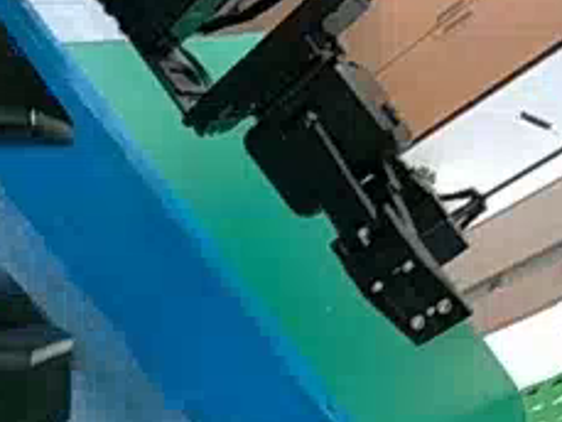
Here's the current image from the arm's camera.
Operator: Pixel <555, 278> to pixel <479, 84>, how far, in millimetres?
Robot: 1595 mm
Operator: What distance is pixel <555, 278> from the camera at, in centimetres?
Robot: 155.4 cm
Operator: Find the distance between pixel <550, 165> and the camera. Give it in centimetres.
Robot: 234.4 cm
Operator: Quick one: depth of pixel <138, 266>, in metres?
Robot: 0.319 m
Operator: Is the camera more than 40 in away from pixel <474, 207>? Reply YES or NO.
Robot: YES
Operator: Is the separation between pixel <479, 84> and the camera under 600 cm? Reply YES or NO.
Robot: YES
